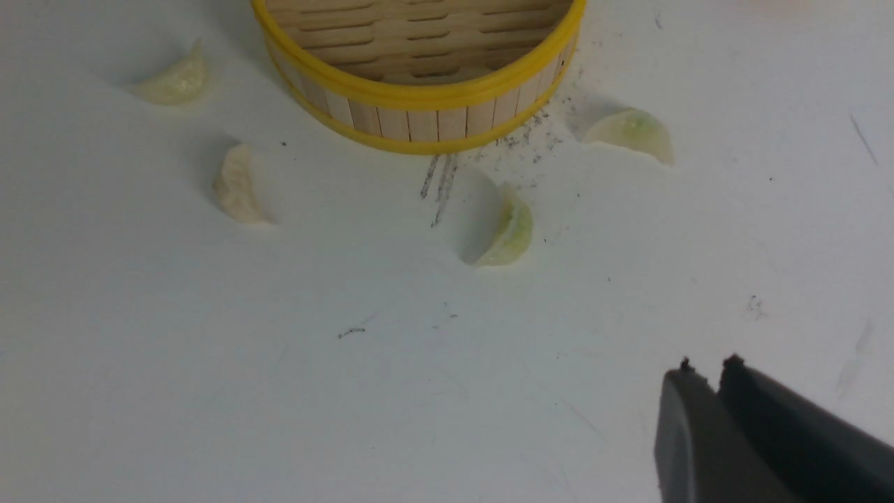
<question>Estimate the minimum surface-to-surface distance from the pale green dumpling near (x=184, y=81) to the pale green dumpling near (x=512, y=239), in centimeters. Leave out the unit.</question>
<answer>22.1</answer>
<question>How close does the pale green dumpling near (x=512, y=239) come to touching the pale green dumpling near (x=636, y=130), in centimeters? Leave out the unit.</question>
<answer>6.3</answer>
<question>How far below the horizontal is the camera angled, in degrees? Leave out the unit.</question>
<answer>69</answer>
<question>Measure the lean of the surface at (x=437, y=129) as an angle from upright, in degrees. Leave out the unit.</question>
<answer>1</answer>
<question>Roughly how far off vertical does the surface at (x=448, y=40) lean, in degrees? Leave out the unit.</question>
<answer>88</answer>
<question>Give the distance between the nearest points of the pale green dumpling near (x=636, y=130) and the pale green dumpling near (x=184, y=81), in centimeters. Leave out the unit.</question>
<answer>26.8</answer>
